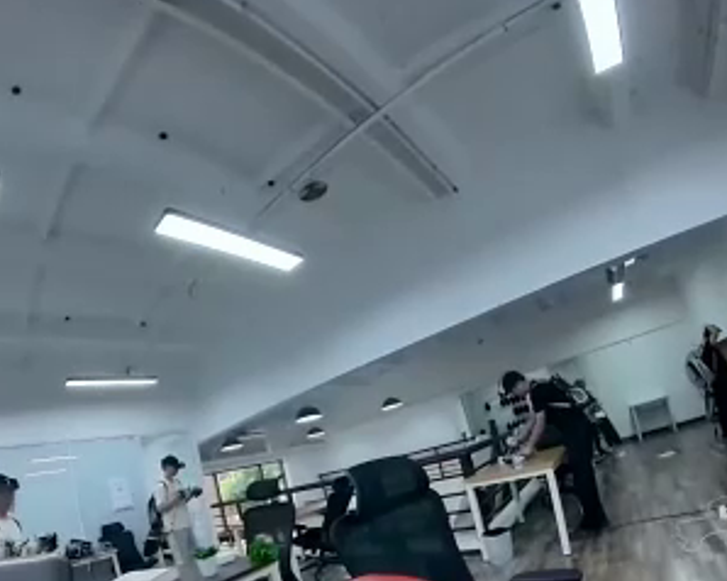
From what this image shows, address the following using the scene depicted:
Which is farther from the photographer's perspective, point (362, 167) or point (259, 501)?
point (362, 167)

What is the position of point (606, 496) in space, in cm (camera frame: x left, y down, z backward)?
(-294.8, 219.4, -345.3)

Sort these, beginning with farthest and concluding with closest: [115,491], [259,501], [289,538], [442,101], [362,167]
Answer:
[115,491], [362,167], [442,101], [259,501], [289,538]

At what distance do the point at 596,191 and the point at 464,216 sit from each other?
3.966 ft

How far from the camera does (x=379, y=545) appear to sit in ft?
3.005

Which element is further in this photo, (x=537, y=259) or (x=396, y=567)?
(x=537, y=259)

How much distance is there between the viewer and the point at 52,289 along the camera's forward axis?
352.4 centimetres

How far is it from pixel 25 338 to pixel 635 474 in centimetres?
831.3

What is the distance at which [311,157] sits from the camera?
3.278 metres

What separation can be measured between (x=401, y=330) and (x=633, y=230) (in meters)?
2.294

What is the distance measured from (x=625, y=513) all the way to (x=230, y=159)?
15.664 ft

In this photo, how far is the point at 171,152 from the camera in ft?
9.146

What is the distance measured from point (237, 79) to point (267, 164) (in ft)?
2.762

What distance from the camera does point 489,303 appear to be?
336.4cm

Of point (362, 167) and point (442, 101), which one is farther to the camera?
point (362, 167)

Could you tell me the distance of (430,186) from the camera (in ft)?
12.289

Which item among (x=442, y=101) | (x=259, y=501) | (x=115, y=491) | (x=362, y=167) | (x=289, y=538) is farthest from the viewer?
(x=115, y=491)

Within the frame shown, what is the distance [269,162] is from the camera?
3202mm

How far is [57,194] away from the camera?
2.661 m

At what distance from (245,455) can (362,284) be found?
3558 millimetres

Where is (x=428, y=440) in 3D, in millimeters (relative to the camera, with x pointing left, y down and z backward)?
(-1157, 2521, -5924)

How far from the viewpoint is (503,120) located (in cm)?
322.4

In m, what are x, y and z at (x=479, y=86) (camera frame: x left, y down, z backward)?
(-0.884, -1.612, -2.864)
